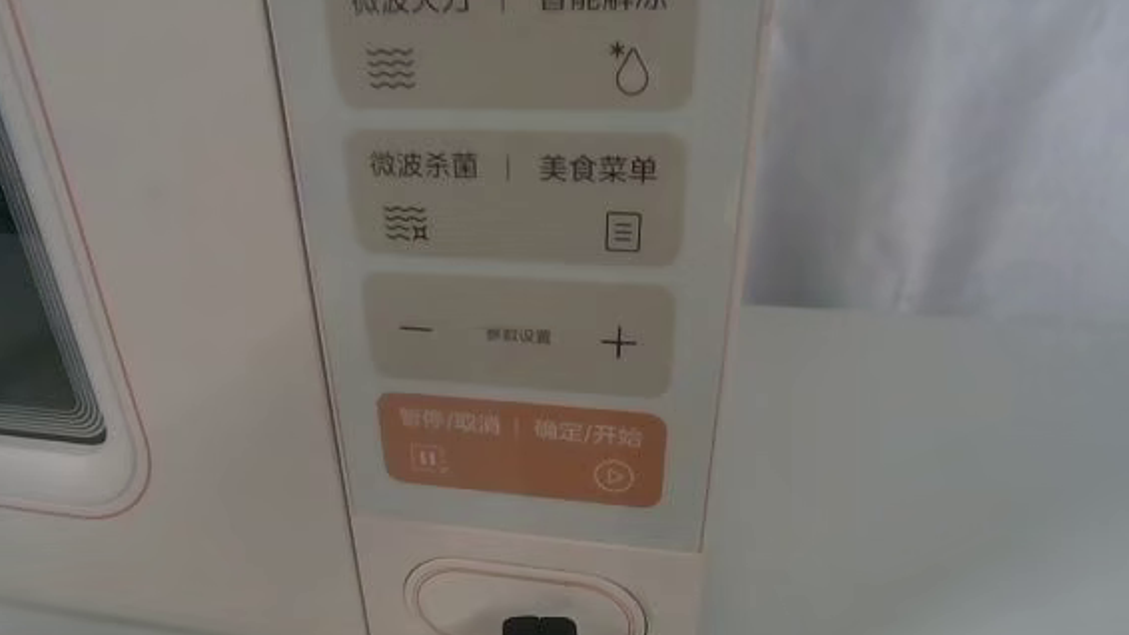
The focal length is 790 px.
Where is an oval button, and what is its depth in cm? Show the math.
Pixel: (463, 600)
Edges: (406, 594), (644, 624)
Span in pixels = √((644 - 406)² + (624 - 594)²) = 240 px
Actual span ≈ 5.7 cm
Distance = focal length × actual span / span in pixels = 790 × 5.7 / 240 = 18.8 cm
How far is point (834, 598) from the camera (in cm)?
24.1
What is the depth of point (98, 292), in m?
0.167
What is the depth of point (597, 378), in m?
0.150
